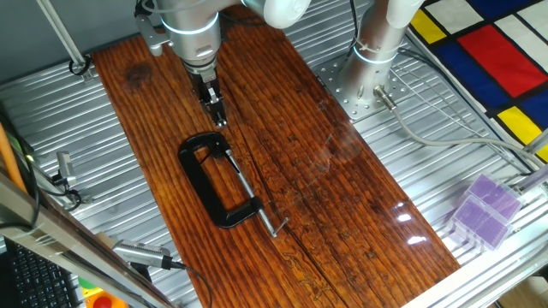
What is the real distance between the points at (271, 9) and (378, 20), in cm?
44.4
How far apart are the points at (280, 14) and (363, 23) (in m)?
0.462
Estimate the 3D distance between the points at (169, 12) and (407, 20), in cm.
60.0
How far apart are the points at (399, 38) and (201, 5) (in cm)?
58.4
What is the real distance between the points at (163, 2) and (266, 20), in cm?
16.7
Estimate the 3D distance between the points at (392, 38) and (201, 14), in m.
0.553
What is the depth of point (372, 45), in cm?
103.5
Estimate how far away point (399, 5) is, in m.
0.892
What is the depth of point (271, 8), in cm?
61.8
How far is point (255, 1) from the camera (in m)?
0.633
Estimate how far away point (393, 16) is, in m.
0.930
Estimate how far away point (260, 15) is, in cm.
64.8
